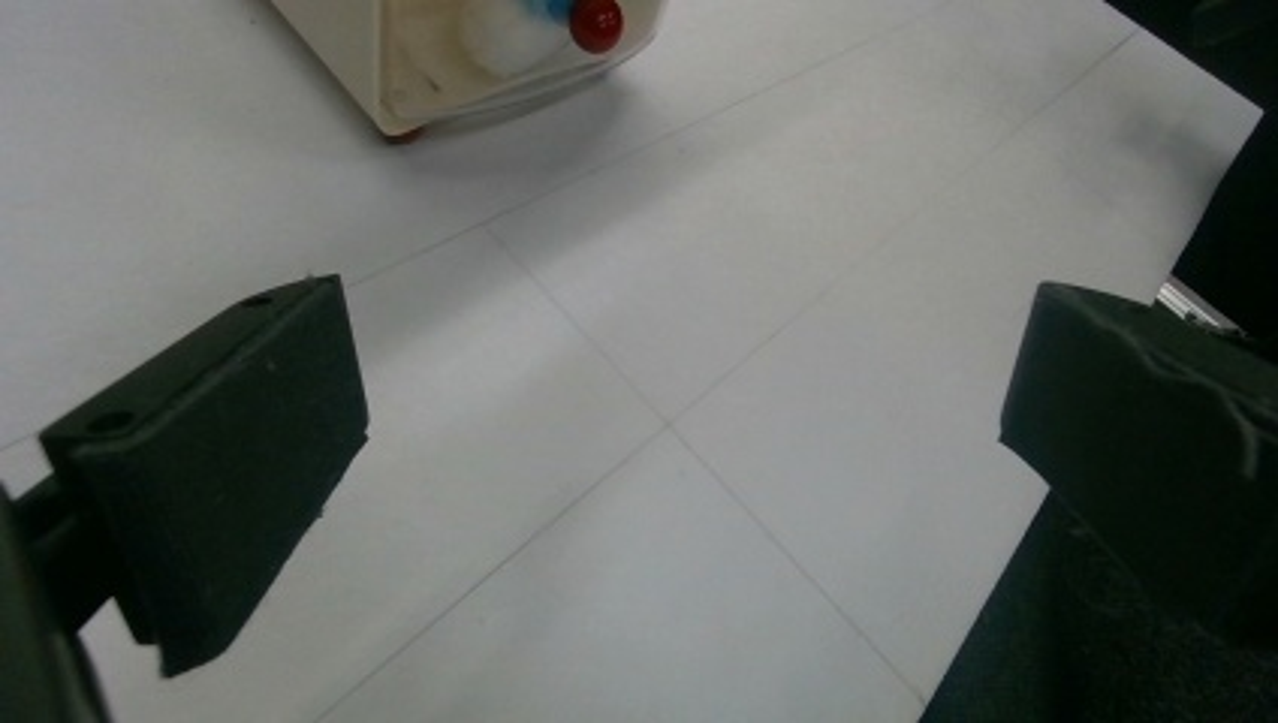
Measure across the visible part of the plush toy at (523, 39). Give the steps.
Actual size ~ 5.0 cm
Edge pixels: (462, 39), (619, 39)
Size in the image = 619 - 462 = 157 px
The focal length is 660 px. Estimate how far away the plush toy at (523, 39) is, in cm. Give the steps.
Distance = focal length * actual size / size in the image = 660 * 5.0 / 157 = 21.0 cm
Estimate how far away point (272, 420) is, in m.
0.071
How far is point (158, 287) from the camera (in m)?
0.175
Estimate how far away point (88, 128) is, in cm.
19.3
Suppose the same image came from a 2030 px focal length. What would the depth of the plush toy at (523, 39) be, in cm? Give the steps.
Distance = focal length * actual size / size in the image = 2030 * 5.0 / 157 = 64.6 cm
